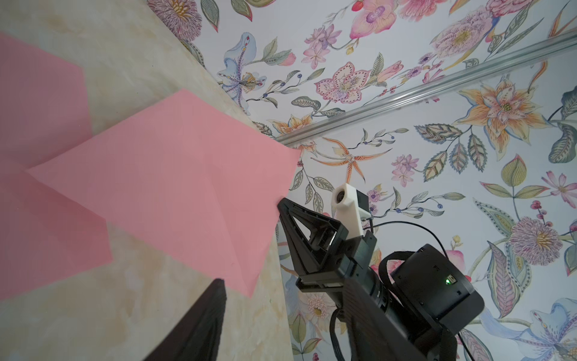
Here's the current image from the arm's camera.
the pink paper at column 53, row 235 fingertip range: 195 millimetres
